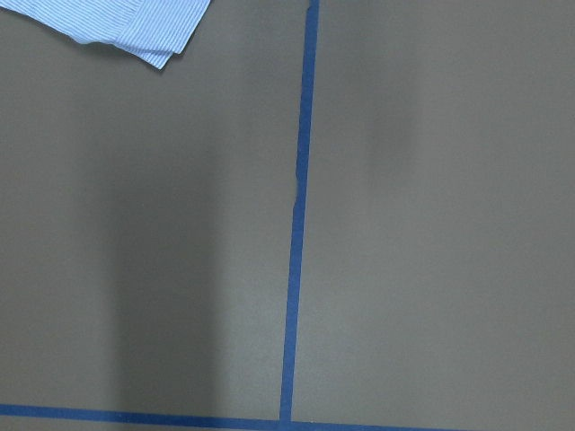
If I'm looking through this camera, how far away is the surface at x=393, y=190? Tell me briefly. About 346 millimeters.
If I'm looking through this camera, how far away is the surface at x=277, y=363? Tell me briefly. About 357 millimeters.
If I'm looking through this camera, how far away is the surface at x=81, y=274? Tell me briefly. About 349 millimeters.
If I'm looking through this camera, how far away is the surface at x=197, y=137? Tell me briefly. About 340 millimeters.
If I'm looking through this camera, how far away is the surface at x=461, y=261? Tell me briefly. About 352 millimeters.
If I'm looking through this camera, how far away is the surface at x=519, y=91? Tell me briefly. About 340 millimeters.
What's the depth to the surface at x=20, y=312? Tell me briefly. 351 millimeters.
